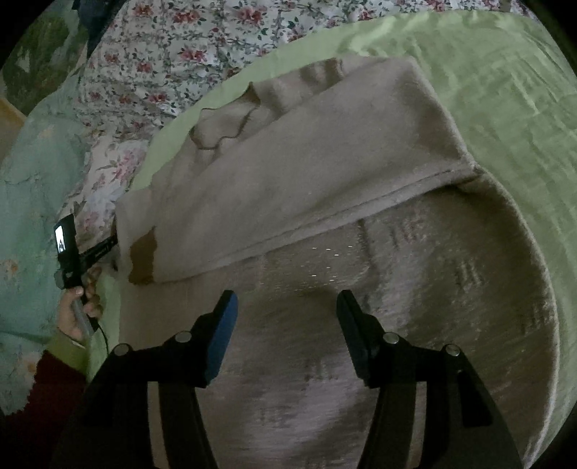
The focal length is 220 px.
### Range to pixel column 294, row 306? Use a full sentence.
From the viewpoint of this photo, pixel column 294, row 306 is 0.144 metres away.

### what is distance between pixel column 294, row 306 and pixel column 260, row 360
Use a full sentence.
The segment joining pixel column 294, row 306 and pixel column 260, row 360 has a length of 0.046 metres.

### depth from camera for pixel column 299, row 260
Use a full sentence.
The distance from the camera to pixel column 299, row 260 is 0.156 metres.

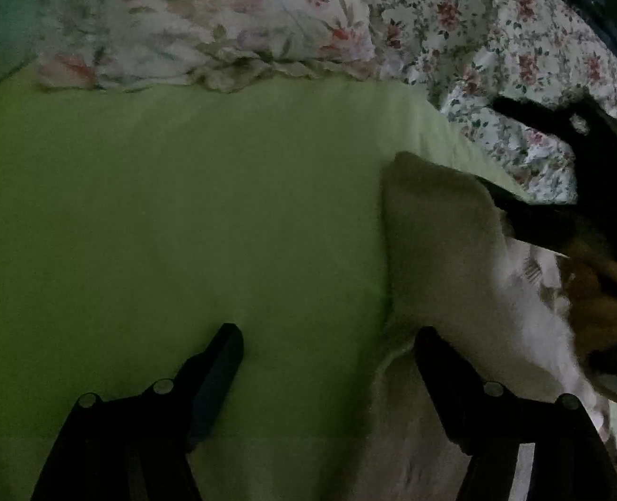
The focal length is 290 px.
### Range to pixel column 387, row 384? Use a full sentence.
From the viewpoint of this photo, pixel column 387, row 384 is 0.127 metres away.

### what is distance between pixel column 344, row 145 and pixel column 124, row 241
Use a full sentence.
The segment joining pixel column 344, row 145 and pixel column 124, row 241 has a length of 0.186 metres.

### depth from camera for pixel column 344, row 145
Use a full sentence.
The distance from the camera to pixel column 344, row 145 is 0.235 metres.

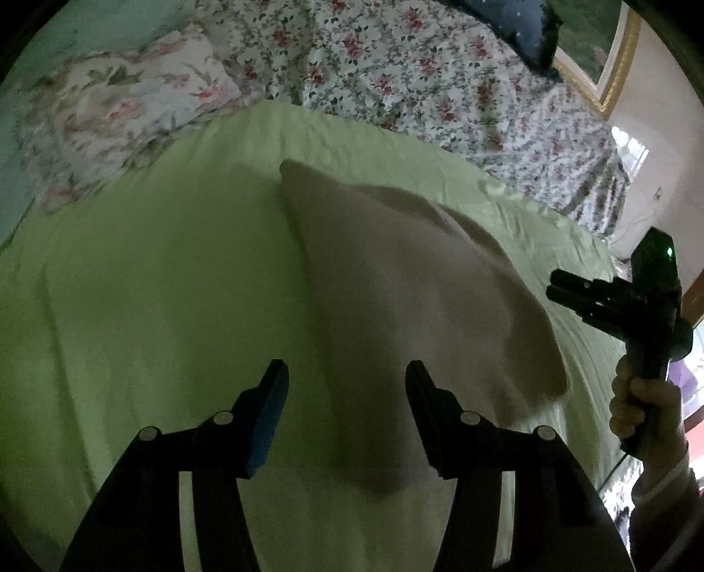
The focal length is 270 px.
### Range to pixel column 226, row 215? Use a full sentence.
From the viewpoint of this photo, pixel column 226, row 215 is 0.259 metres away.

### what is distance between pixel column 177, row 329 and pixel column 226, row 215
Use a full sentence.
The segment joining pixel column 177, row 329 and pixel column 226, row 215 has a length of 0.138 metres.

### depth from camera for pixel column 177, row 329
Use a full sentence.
The distance from the camera to pixel column 177, row 329 is 0.177 metres.

